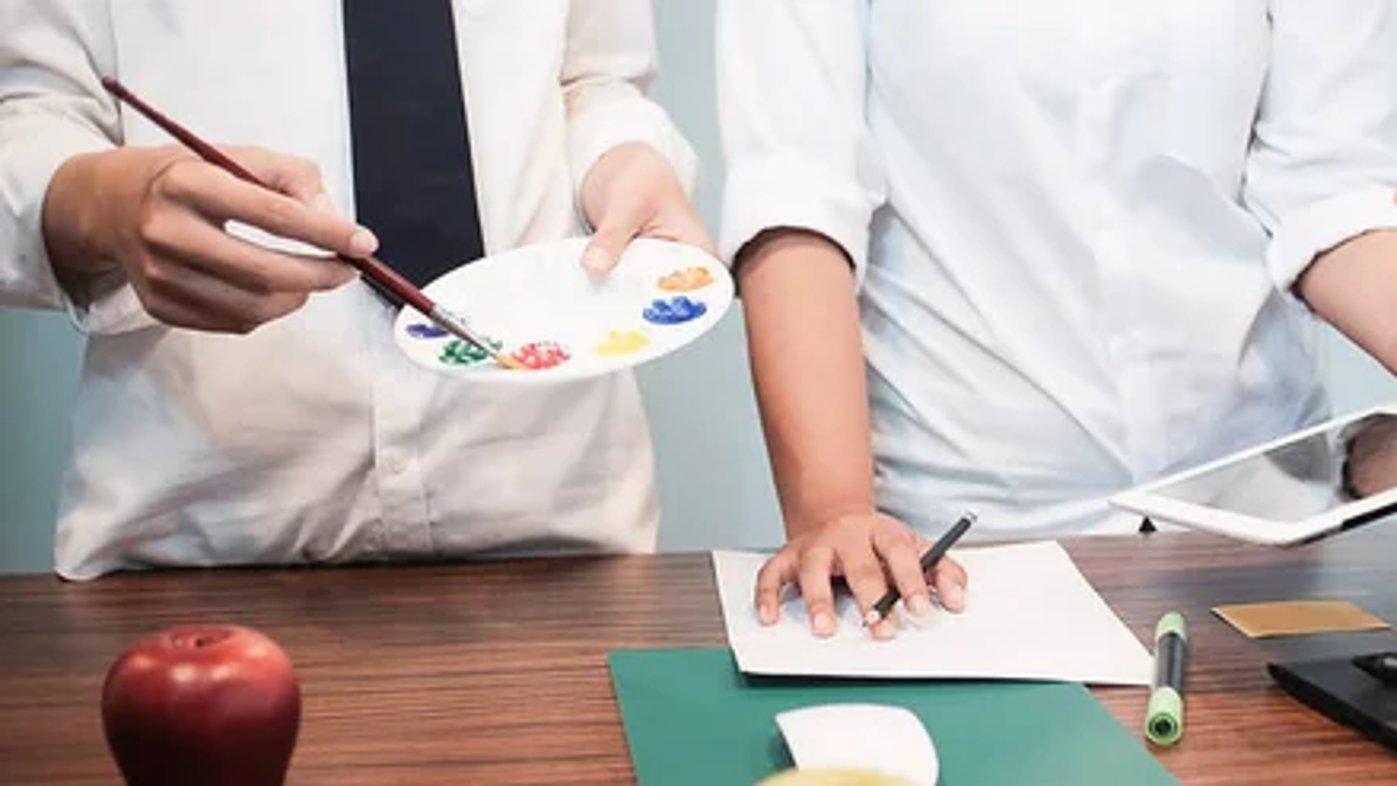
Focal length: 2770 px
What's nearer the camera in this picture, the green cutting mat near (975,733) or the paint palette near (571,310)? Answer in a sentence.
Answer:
From the camera's viewpoint, the closer of the green cutting mat near (975,733) and the paint palette near (571,310) is the green cutting mat.
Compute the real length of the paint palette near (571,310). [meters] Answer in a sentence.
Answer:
Taking its longest dimension, the paint palette near (571,310) measures about 0.175 meters.
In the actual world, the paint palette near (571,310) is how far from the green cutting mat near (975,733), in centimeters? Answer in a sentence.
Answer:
The green cutting mat near (975,733) lies at a distance from the paint palette near (571,310) of about 34.8 centimeters.
